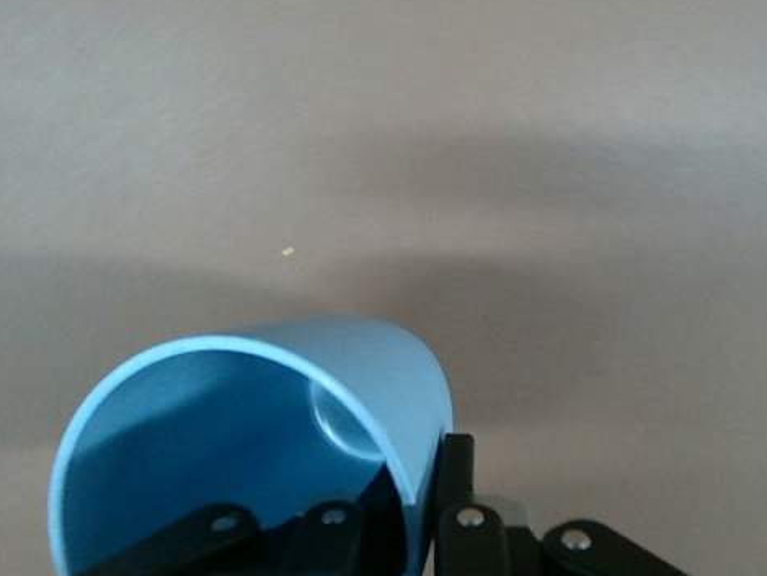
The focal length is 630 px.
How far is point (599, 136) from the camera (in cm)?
28.1
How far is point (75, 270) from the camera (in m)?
0.248
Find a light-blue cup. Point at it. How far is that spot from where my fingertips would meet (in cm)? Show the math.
Where the fingertips would meet: at (430, 495), depth ≈ 16.4 cm
Light-blue cup: at (274, 420), depth ≈ 20.1 cm
Forward = object depth - fingertip depth = 20.1 - 16.4 = 3.7 cm
Right of the fingertips ≈ -5.2 cm
Down from the fingertips ≈ -1.0 cm
Total distance = sqrt(forward^2 + right^2 + down^2) = sqrt(3.7^2 + (-5.2)^2 + (-1.0)^2) = 6.5 cm
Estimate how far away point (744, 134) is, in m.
0.294
